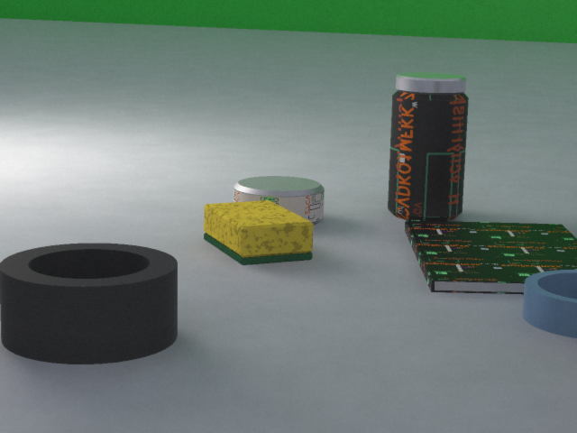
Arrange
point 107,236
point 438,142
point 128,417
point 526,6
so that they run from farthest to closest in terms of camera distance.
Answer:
point 526,6, point 438,142, point 107,236, point 128,417

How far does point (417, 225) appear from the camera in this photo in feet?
3.501

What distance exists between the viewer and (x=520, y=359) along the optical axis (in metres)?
0.739

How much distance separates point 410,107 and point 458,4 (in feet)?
9.876

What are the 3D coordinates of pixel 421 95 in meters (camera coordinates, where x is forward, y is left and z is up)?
(1.104, -0.123, 0.112)

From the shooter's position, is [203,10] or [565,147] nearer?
[565,147]

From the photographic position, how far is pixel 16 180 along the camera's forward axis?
50.54 inches

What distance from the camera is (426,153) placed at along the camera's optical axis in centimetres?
110.9

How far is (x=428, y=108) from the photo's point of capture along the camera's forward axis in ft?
3.611

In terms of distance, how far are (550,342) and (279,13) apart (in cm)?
354.9

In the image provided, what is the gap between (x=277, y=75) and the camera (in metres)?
2.556

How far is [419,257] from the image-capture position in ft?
3.169

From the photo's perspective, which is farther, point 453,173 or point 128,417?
point 453,173

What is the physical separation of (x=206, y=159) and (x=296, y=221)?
503 millimetres

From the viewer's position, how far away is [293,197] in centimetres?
107.6

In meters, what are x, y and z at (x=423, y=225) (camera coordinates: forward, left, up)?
(1.068, -0.121, -0.008)

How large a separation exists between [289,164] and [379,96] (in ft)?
2.641
